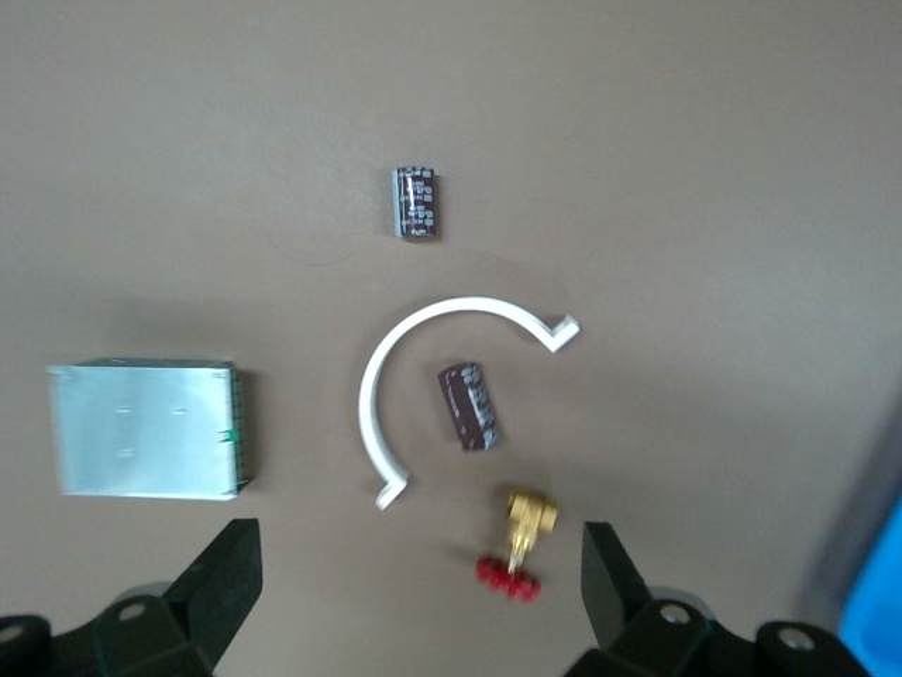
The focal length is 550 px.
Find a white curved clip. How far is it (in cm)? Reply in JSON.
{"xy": [555, 337], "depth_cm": 38.9}
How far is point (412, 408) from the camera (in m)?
0.424
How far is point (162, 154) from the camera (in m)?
0.401
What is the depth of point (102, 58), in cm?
39.2
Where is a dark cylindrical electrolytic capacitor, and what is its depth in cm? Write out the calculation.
Location: (465, 391)
Edges: (456, 366), (483, 449)
Size in pixels = sqrt((483 - 456)^2 + (449 - 366)^2) = 87 px
True size ≈ 6.4 cm
Depth = focal length * true size / size in pixels = 550 * 6.4 / 87 = 40.5 cm
